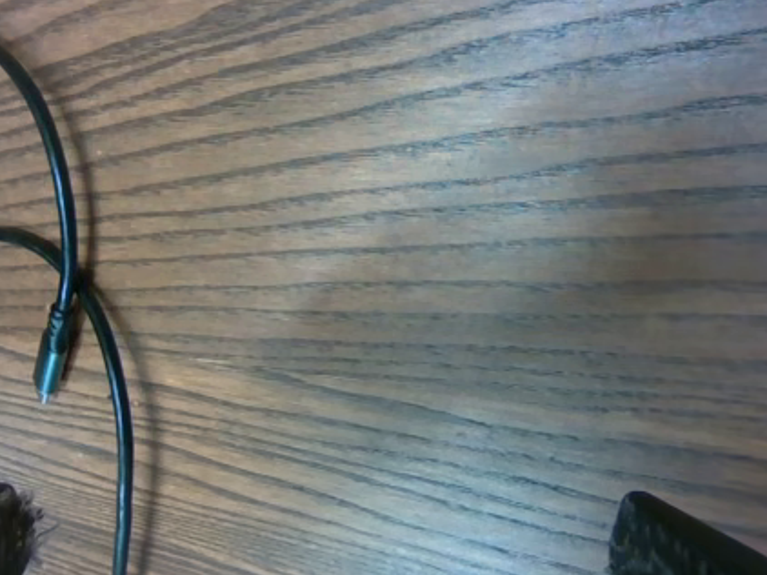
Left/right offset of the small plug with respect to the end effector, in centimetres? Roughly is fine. left: 9 cm
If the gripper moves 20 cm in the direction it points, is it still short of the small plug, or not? no
